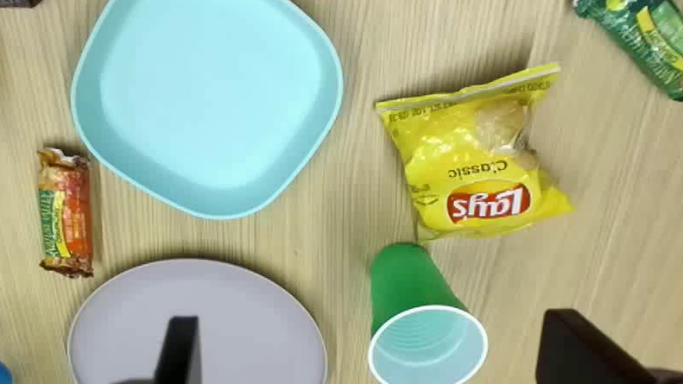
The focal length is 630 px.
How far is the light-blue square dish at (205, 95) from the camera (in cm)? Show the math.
Real span ≈ 18.8 cm
Opposite edges: (98, 19), (311, 155)
Span in pixels = √((311 − 98)² + (155 − 19)²) = 253 px
Depth = focal length × real span ÷ span in pixels = 630 × 18.8 ÷ 253 = 46.8 cm
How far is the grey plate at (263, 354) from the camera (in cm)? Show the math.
Real span ≈ 25.7 cm
Opposite edges: (77, 312), (326, 370)
Span in pixels = √((326 − 77)² + (370 − 312)²) = 256 px
Depth = focal length × real span ÷ span in pixels = 630 × 25.7 ÷ 256 = 63.2 cm
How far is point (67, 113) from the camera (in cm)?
51.8
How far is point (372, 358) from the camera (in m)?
0.521
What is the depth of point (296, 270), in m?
0.593
